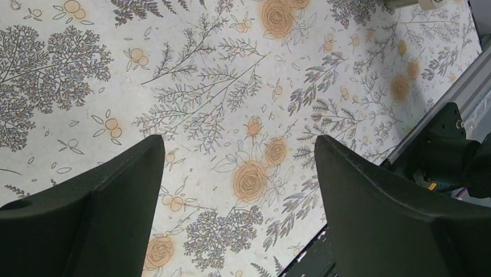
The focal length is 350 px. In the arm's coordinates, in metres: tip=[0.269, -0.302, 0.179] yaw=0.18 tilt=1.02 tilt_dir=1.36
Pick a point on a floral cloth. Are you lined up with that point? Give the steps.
Floral cloth: pixel (24, 59)
Where the gripper would land, going straight down: (138, 123)
Gap right in the picture ≈ -0.083 m
Gap up in the picture ≈ 0.048 m
Picture right, in the arm's axes = (cos(yaw), sin(yaw)) = (cos(0.18), sin(0.18)) = (0.984, 0.179)
Picture up, in the arm's axes = (-sin(yaw), cos(yaw)) = (-0.179, 0.984)
Move = gap right * picture right + gap up * picture up = -0.083 * (0.984, 0.179) + 0.048 * (-0.179, 0.984) = (-0.090, 0.032) m
Target = tip + move = (0.269, -0.302) + (-0.090, 0.032) = (0.179, -0.270) m
Length of the move = sqrt((-0.090)^2 + 0.032^2) = 0.096 m
Lined up (within 0.02 m)? 0.096 >= 0.02, so no
